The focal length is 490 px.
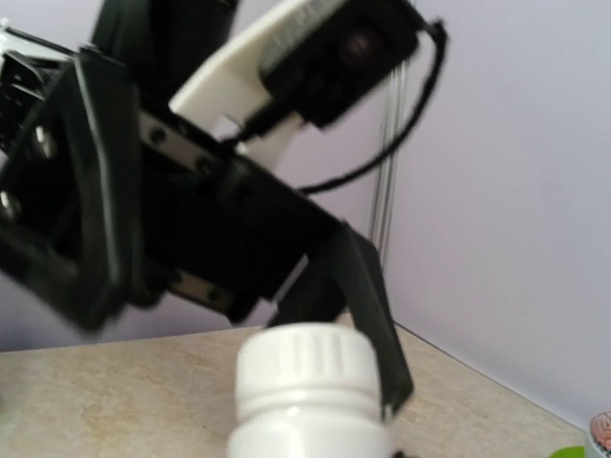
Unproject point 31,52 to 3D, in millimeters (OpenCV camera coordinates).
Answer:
(-175, -116, 283)

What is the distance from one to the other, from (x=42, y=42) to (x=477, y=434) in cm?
63.5

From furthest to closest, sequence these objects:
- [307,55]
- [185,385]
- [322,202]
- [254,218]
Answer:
1. [322,202]
2. [185,385]
3. [254,218]
4. [307,55]

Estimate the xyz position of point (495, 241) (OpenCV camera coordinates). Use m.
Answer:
(0.321, 0.020, 0.771)

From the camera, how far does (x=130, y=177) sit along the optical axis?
104 millimetres

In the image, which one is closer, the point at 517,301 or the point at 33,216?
the point at 33,216

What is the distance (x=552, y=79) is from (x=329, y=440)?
74.0 centimetres

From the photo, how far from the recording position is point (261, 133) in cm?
18.0

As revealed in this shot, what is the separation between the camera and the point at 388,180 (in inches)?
38.86

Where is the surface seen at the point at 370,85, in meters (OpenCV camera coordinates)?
(0.024, -0.050, 0.164)

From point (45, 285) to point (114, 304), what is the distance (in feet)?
0.093

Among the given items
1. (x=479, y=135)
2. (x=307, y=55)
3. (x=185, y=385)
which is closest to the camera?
(x=307, y=55)

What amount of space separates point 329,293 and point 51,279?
113 mm

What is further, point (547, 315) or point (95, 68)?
point (547, 315)

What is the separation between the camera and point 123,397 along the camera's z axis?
591mm

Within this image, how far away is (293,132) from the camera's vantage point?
0.192m

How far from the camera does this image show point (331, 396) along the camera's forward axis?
0.084 m

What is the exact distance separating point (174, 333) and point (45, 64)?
2.071ft

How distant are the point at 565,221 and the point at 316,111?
0.620 m

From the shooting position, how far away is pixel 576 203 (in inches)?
25.23

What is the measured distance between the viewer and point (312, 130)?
0.894 metres

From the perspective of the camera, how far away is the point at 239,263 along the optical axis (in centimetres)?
19.6

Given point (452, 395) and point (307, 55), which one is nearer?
point (307, 55)
